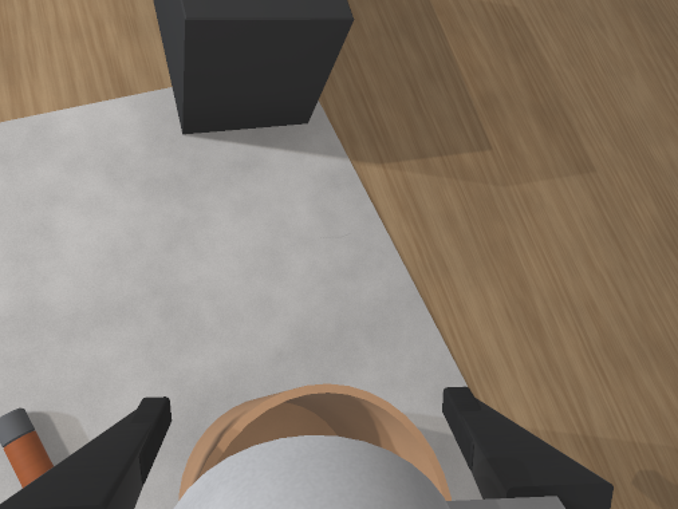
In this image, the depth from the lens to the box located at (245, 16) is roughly 21.7 cm.
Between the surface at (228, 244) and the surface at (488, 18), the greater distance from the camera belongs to the surface at (488, 18).
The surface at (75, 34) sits 29.4 cm from the camera.
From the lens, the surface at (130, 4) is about 31.3 cm away.
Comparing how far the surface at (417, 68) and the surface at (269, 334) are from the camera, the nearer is the surface at (269, 334).
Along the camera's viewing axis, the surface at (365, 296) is 29.7 cm out.
